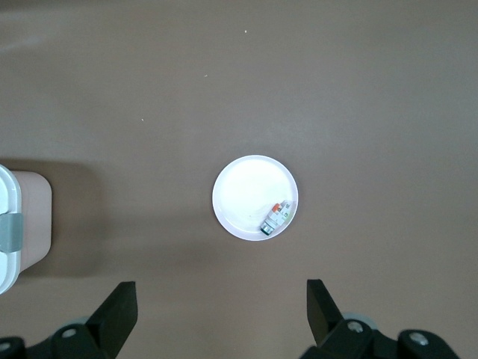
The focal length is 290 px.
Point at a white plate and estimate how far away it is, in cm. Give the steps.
Pixel: (255, 182)
Opposite edges: (212, 197), (297, 197)
Span in pixels = 297 - 212 = 85 px
True span ~ 18.5 cm
Distance = focal length * true span / span in pixels = 290 * 18.5 / 85 = 63.1 cm
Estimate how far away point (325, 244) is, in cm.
64.5
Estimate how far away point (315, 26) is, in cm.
62.5
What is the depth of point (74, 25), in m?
0.618
